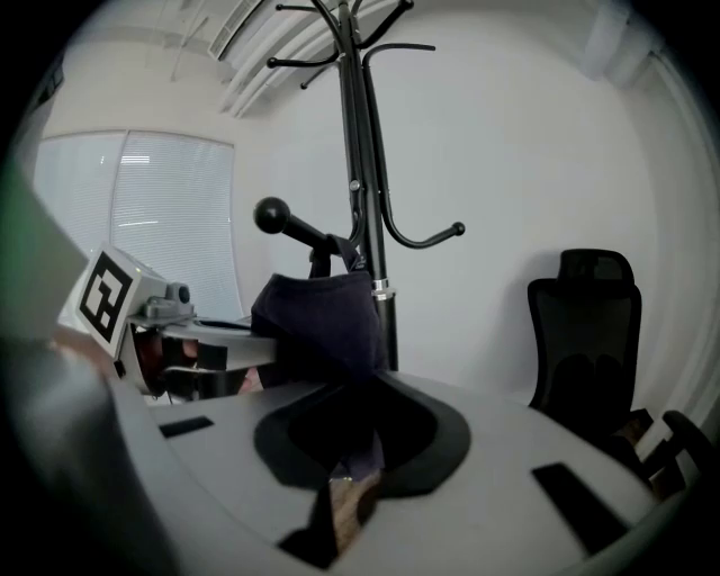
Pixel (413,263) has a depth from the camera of 79.4 cm.
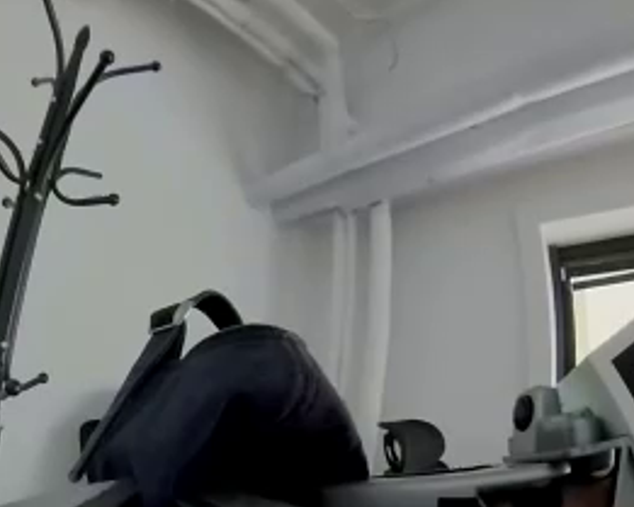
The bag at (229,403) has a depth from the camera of 10.1 cm.
